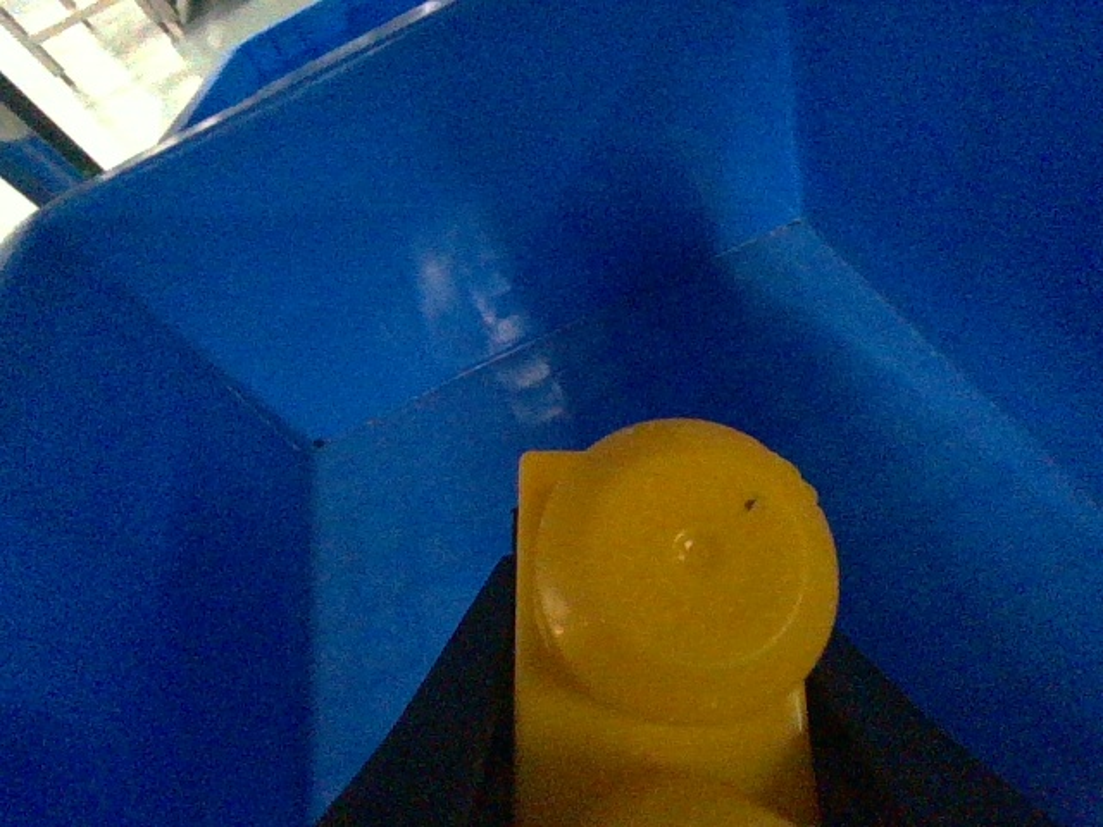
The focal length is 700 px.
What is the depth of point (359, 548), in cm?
34.4
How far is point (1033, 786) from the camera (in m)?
0.227
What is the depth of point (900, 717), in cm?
6.7
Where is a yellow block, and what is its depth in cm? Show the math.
Pixel: (679, 572)
Edge pixels: (517, 623), (831, 623)
Apparent size = 831 − 517 = 314 px
Physical size ≈ 3.2 cm
Distance = focal length × physical size / apparent size = 700 × 3.2 / 314 = 7.1 cm
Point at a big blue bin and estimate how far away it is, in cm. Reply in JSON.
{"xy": [519, 228], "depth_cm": 33.7}
